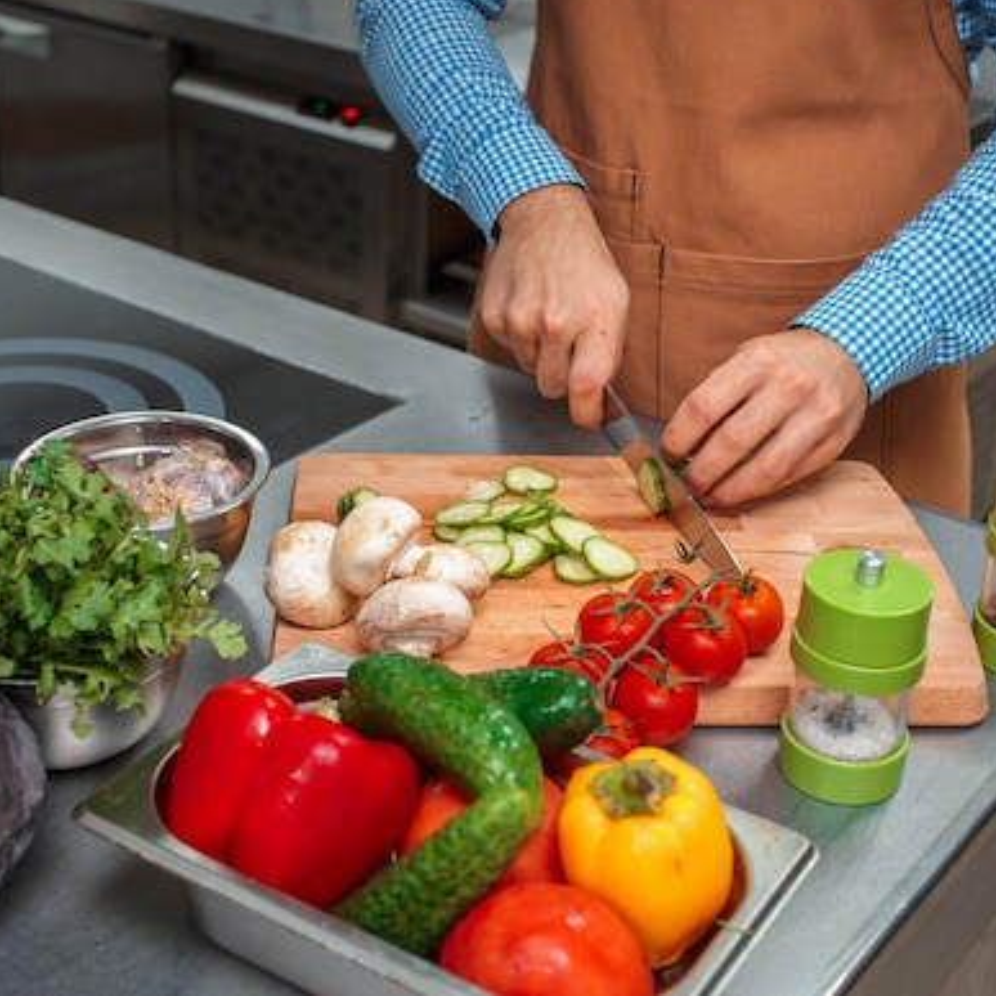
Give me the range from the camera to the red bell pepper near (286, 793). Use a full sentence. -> Judging by eye, the red bell pepper near (286, 793) is 1.22 metres from the camera.
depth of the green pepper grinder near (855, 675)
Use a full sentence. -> The distance from the camera to the green pepper grinder near (855, 675) is 1.35 metres.
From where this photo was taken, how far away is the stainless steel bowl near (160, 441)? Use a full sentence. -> In this image, the depth of the stainless steel bowl near (160, 441) is roughly 1.68 metres.
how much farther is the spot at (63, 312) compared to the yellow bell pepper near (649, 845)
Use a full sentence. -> From the camera, the spot at (63, 312) is more distant than the yellow bell pepper near (649, 845) by 0.89 metres.
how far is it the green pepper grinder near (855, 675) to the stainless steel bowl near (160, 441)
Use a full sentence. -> The estimated distance from the stainless steel bowl near (160, 441) to the green pepper grinder near (855, 675) is 0.54 metres.
